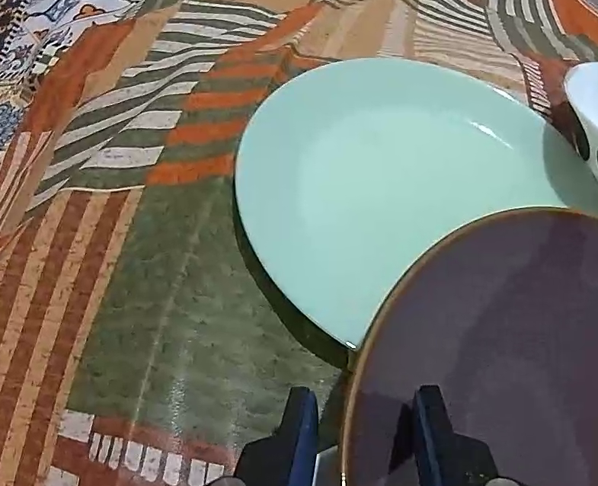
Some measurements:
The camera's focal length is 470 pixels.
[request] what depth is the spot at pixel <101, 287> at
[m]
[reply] About 0.177 m.
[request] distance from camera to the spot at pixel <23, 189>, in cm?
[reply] About 28.8 cm.
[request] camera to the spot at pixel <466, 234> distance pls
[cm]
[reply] About 14.1 cm.
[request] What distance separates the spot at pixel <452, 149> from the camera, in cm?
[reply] About 22.8 cm.
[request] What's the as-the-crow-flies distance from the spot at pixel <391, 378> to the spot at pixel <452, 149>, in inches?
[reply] About 5.9 in.
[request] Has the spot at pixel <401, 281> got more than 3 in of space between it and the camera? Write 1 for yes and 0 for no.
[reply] 1
